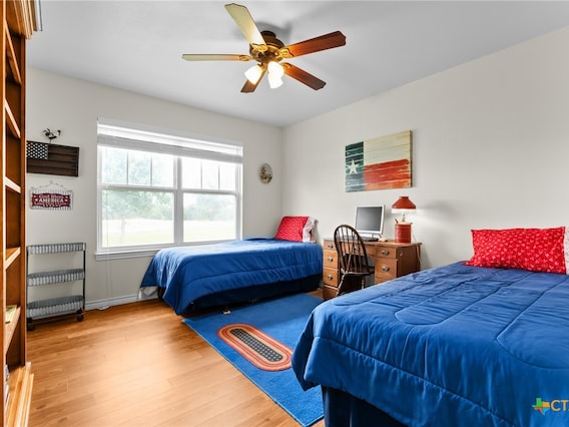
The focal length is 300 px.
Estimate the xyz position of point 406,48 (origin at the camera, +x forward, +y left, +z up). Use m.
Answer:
(2.54, -1.05, 1.42)

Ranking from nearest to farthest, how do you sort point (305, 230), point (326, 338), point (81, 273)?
point (326, 338) < point (81, 273) < point (305, 230)

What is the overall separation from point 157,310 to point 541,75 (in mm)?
4213

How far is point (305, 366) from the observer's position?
1.46 metres

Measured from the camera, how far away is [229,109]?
412 centimetres

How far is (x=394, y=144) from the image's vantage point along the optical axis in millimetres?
3360

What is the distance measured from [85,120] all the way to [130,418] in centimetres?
304

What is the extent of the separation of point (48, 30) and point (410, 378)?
3343mm

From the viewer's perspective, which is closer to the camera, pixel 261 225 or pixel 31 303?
pixel 31 303

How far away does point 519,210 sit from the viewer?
244 centimetres

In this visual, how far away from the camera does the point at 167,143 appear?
393 centimetres

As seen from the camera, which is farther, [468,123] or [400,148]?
[400,148]

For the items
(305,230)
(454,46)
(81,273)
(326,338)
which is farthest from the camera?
(305,230)

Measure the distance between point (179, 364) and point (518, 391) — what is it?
6.51 feet

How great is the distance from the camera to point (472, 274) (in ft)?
6.70

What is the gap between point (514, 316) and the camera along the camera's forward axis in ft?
3.92

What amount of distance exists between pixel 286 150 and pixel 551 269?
12.3ft

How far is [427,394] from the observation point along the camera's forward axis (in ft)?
3.34

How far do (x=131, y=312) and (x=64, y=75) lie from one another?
8.41 feet

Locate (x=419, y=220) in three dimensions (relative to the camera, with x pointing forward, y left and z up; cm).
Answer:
(315, -145, -7)

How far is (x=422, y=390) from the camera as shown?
1033 millimetres

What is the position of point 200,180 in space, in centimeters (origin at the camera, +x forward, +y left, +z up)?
(424, 116, 46)

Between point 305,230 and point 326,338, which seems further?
point 305,230
